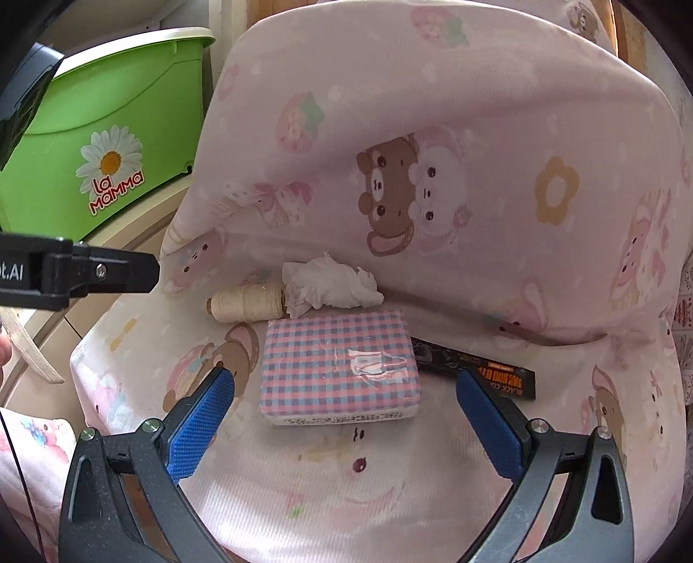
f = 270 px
Checking: how far is the seat seen at 390,485 from my camera right now? Report lengths in inches. Roughly is fine. Answer: 4 inches
How far away does the surface at 221,93 sit from the point where this was shot? Report lengths in inches. Roughly is fine. Answer: 4 inches
Work out how far the surface at 254,279 is from the camera's viewpoint. Report lengths in inches. Roughly is fine. Answer: 8 inches
Who's closer to the camera, the surface at 246,167 or the surface at 218,402? Answer: the surface at 218,402
Which of the surface at 423,334 and the surface at 419,184 is at the greater distance from the camera? Answer: the surface at 423,334
More than 9 inches between the camera and the surface at 227,471? Answer yes or no. Answer: no
